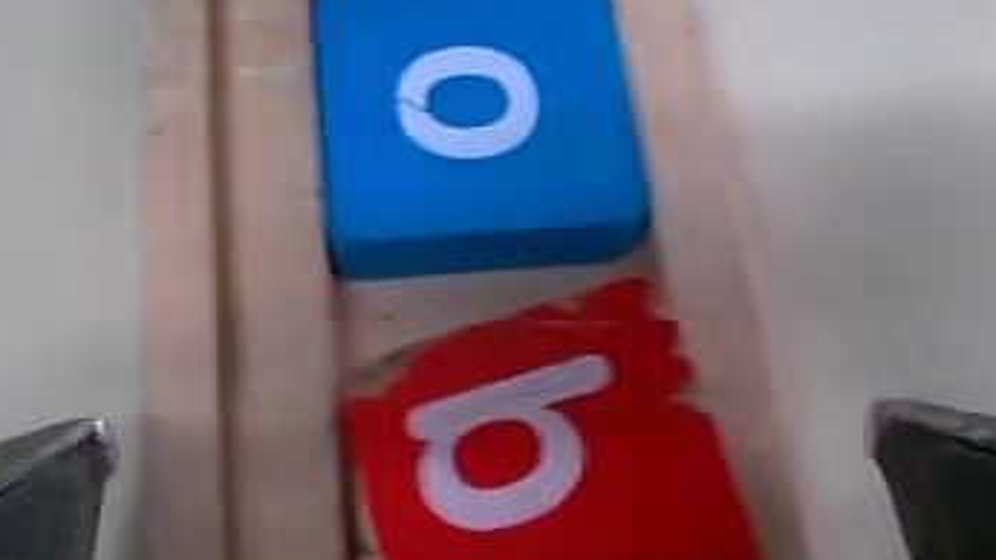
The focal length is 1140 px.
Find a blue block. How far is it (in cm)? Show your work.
Position in the image: (474, 105)
Edge pixels: (322, 134), (630, 111)
Size in the image = sqrt((630 - 322)^2 + (134 - 111)^2) = 309 px
True size ≈ 3.3 cm
Depth = focal length * true size / size in the image = 1140 * 3.3 / 309 = 12.2 cm
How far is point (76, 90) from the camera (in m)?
0.14
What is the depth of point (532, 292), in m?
0.12
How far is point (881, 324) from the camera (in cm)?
12.3
